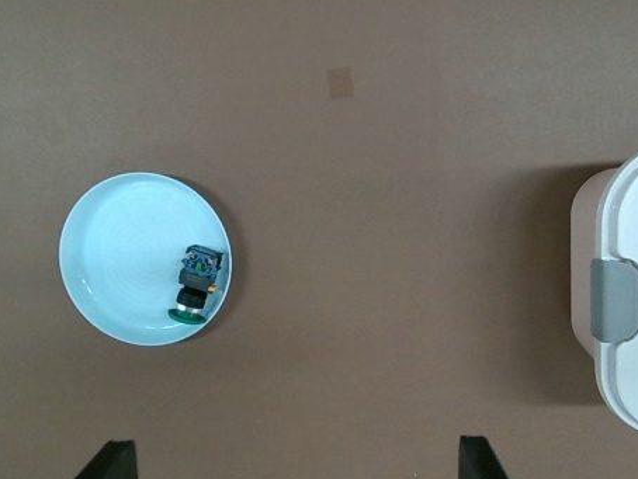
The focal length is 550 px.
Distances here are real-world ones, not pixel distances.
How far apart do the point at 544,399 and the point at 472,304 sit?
5.22 inches

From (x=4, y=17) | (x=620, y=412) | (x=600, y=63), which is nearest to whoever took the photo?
(x=620, y=412)

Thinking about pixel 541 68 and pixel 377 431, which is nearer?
pixel 541 68

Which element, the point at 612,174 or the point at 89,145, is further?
the point at 89,145

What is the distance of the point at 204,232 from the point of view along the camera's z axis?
58.1 cm

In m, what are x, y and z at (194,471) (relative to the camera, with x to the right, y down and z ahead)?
(-0.142, 0.265, 0.623)

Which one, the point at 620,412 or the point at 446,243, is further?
the point at 446,243

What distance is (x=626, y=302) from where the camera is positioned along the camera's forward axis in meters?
0.405

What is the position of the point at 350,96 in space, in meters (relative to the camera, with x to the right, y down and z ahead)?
(0.032, -0.146, 0.554)

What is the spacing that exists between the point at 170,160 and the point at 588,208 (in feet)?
1.341

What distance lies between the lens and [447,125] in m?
0.549

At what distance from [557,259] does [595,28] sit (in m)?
0.232

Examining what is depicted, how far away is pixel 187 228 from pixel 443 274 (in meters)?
0.275

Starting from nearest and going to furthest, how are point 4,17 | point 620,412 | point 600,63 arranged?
point 620,412 → point 600,63 → point 4,17

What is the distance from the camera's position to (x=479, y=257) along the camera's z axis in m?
0.564

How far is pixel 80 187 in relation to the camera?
59.0 centimetres

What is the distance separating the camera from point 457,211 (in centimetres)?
55.9

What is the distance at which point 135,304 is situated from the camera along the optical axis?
23.64 inches

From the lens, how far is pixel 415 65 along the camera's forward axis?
54.4 cm

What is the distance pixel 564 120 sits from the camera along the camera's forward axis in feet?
1.766

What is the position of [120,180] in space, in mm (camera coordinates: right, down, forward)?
(-206, -61, 571)

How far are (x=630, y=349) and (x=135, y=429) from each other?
0.513 metres

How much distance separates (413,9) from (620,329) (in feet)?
1.157
